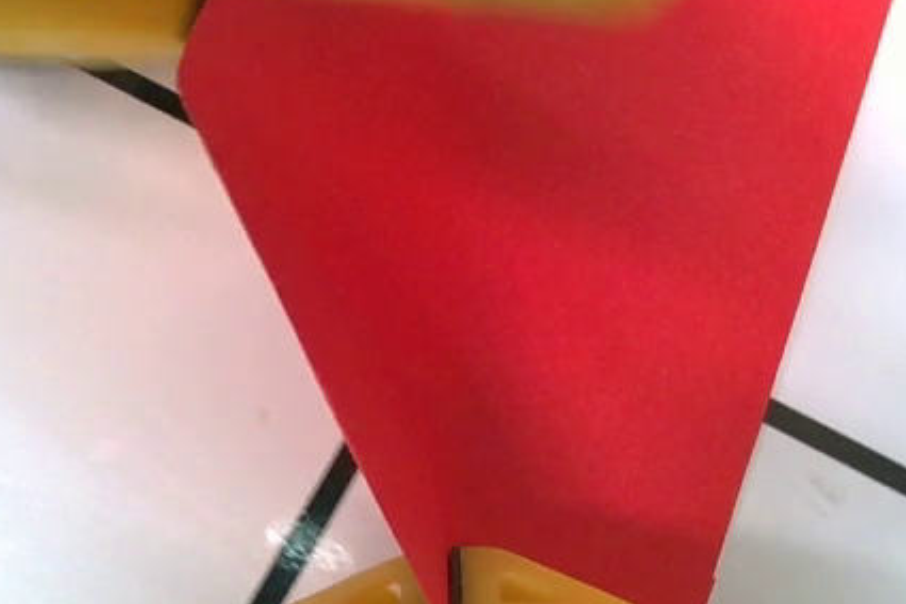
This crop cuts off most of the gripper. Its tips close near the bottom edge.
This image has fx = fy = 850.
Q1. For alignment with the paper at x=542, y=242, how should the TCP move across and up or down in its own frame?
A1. right 0.5 inches, up 0.9 inches

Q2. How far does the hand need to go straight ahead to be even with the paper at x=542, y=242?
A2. about 1.8 inches

